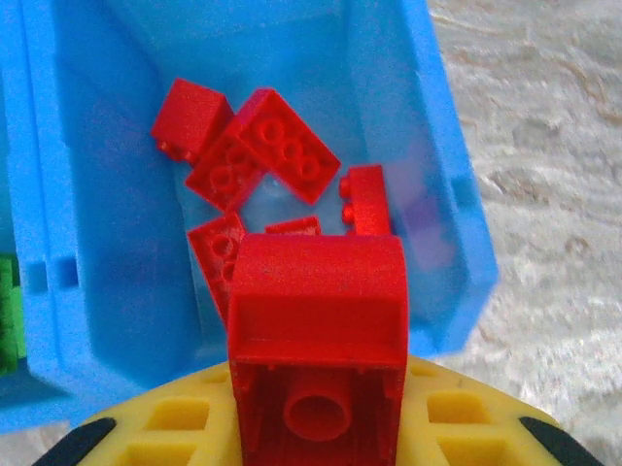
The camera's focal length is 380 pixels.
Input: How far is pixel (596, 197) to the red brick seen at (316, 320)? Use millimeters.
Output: About 259 millimeters apart.
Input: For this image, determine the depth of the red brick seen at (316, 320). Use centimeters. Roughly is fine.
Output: Roughly 6 centimeters from the viewpoint.
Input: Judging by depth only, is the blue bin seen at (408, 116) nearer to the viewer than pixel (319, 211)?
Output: yes
